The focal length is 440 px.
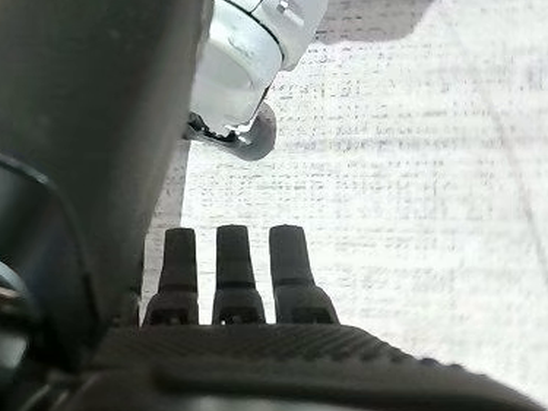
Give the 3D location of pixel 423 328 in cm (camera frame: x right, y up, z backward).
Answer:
(16.3, -14.0, -55.6)

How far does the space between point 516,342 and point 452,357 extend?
0.066 meters

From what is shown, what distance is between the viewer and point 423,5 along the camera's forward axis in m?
0.558

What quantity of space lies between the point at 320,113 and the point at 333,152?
0.163 feet

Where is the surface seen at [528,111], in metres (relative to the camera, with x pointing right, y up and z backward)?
(0.263, 0.100, -0.556)

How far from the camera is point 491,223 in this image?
0.557 m

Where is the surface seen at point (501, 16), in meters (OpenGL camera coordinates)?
(0.238, 0.204, -0.557)

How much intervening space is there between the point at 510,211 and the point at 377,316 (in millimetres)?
180

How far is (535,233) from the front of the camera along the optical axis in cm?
55.6

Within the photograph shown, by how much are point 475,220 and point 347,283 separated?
0.152 m

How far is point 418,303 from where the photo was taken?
1.827ft

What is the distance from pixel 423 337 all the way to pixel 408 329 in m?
0.017

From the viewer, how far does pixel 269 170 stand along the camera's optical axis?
559 mm

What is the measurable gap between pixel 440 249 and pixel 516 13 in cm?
26.5

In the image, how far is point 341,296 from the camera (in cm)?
55.7

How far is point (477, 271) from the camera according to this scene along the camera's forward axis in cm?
55.6

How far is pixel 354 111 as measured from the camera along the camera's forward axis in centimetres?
55.8

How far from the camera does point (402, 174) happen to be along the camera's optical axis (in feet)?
1.830
